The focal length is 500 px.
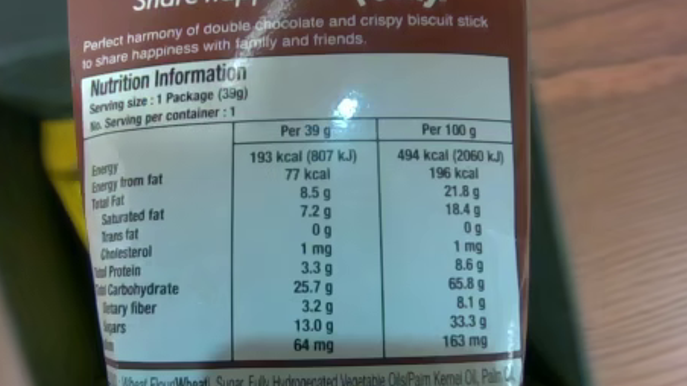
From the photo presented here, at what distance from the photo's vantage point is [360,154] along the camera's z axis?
69 mm

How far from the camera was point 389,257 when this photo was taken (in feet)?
0.223

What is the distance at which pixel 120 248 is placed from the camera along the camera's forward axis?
7.0 centimetres

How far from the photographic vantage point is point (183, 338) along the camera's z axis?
67 millimetres

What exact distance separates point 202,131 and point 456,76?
37 mm

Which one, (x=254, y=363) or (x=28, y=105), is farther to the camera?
(x=28, y=105)

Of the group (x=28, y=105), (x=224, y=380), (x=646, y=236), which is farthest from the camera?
(x=646, y=236)

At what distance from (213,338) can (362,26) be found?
0.049 metres

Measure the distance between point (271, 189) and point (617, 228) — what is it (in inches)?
10.45

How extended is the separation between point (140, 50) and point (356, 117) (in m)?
0.033

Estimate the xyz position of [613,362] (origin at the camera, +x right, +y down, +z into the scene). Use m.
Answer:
(0.151, 0.096, 0.280)

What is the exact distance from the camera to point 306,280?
0.067 meters

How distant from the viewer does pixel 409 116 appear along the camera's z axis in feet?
0.230

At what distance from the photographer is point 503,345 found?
0.222 ft

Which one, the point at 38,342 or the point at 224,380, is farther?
the point at 38,342

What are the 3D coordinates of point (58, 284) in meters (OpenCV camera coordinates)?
(-0.116, 0.037, 0.193)

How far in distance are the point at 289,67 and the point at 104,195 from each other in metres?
0.033

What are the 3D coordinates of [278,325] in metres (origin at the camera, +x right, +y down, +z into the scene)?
(-0.009, 0.018, 0.067)

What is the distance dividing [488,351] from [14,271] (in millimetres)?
163

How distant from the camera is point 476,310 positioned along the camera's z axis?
0.068 metres

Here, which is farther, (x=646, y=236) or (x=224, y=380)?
(x=646, y=236)

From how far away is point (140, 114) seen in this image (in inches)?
2.79

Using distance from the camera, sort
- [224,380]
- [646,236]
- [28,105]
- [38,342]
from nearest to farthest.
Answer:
[224,380]
[38,342]
[28,105]
[646,236]
